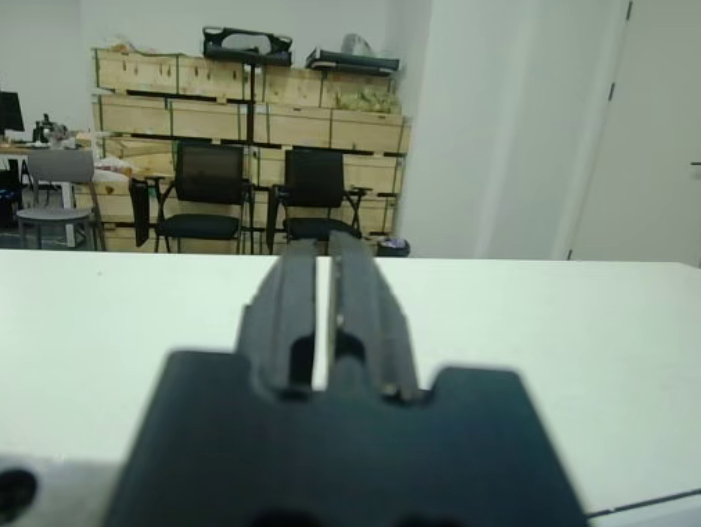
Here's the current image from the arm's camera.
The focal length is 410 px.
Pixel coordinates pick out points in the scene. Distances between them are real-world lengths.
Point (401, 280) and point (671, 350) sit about 31 cm from each other.
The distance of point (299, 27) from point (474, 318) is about 341 cm.
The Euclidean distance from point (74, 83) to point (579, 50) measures 384 cm.
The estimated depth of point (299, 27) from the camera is 327 cm.
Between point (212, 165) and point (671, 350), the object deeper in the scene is point (212, 165).
